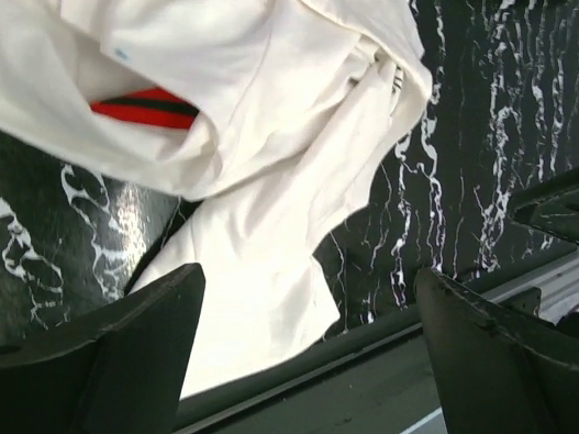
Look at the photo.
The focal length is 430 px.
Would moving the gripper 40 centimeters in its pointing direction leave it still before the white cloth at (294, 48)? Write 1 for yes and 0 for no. 0
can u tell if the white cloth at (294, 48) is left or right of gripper Pretty sure it's left.
